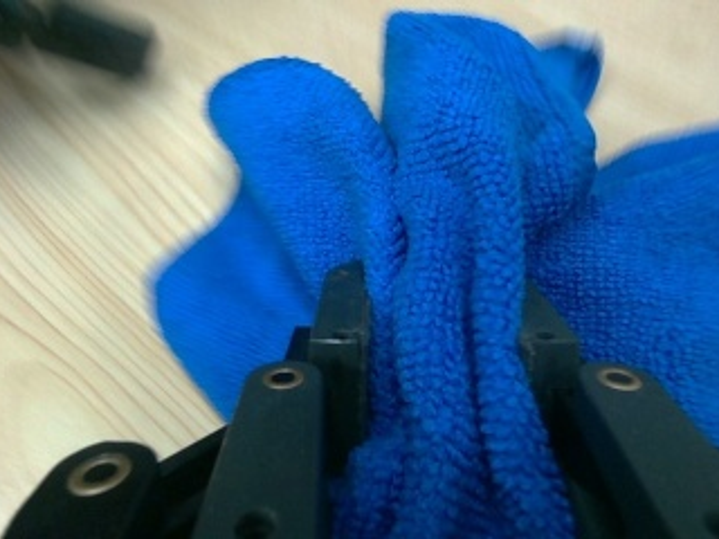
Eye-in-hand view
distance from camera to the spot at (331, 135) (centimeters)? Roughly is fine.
Looks like 12 centimeters.
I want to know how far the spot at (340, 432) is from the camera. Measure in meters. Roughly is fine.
The depth is 0.08 meters.
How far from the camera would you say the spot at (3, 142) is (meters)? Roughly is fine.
Somewhere near 0.21 meters.
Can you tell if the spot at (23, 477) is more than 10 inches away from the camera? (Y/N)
N.
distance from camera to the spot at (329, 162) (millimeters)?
121 millimeters, roughly.
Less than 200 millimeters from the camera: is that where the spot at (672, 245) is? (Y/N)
Y.
